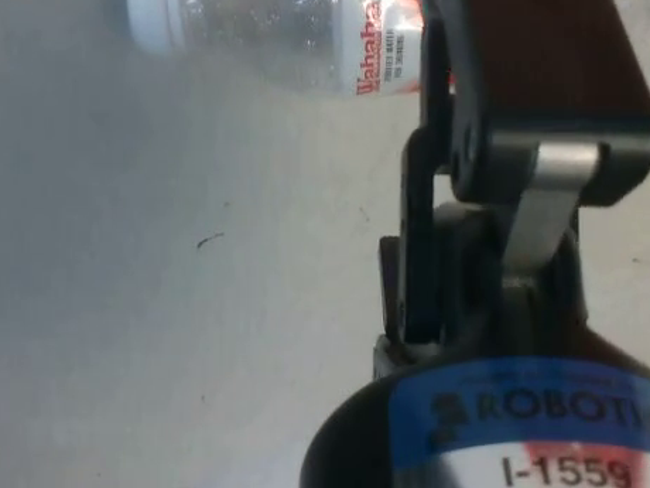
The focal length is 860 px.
the bottle at (x=300, y=7) range from camera = 28.5 centimeters
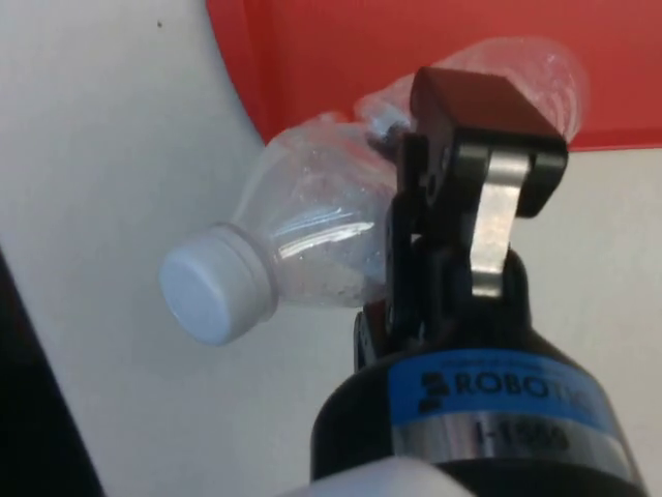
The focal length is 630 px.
the spot at pixel (x=132, y=66) range from camera = 42.3 centimeters
